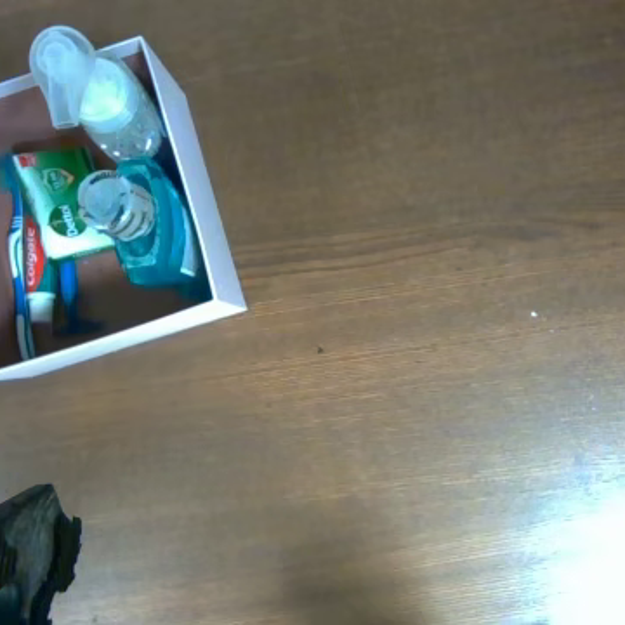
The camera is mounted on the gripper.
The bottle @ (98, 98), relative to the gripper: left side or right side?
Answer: Pretty sure it's left.
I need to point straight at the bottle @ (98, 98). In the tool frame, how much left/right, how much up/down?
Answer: You'd move 5.6 in to the left and 1.9 in up.
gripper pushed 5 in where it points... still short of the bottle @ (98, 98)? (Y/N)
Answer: Y
